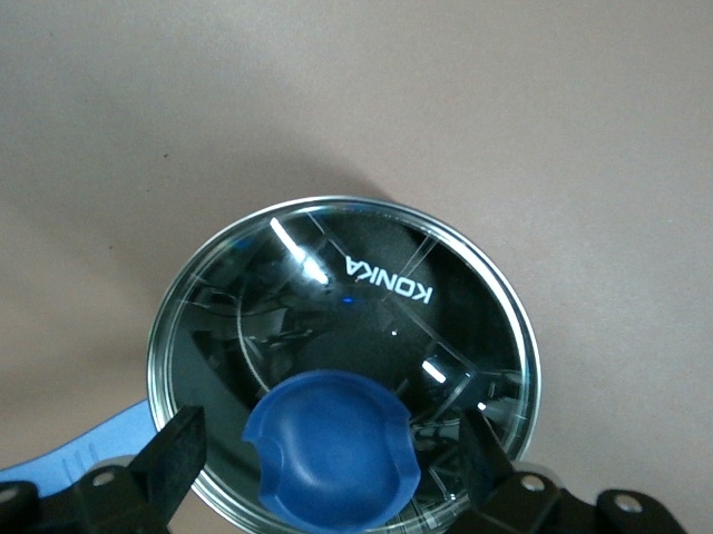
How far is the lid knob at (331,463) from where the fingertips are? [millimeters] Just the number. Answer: 24
